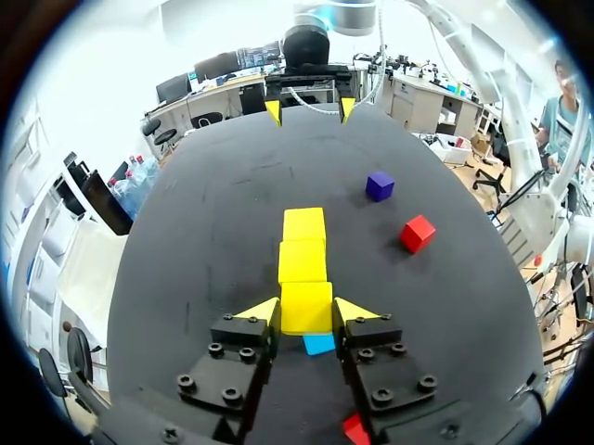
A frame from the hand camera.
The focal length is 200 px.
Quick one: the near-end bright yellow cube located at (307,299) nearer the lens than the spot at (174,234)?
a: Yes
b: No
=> a: Yes
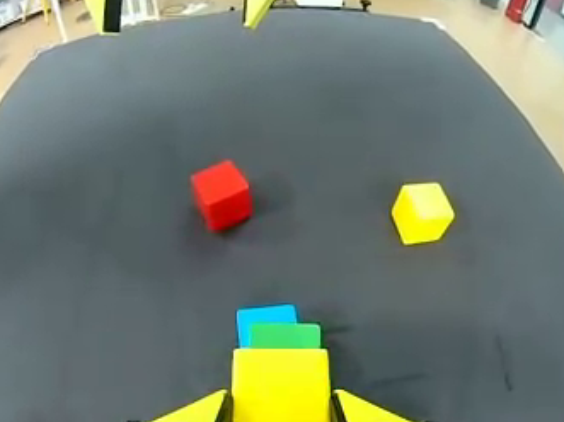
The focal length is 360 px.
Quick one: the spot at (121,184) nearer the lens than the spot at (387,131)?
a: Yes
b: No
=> a: Yes
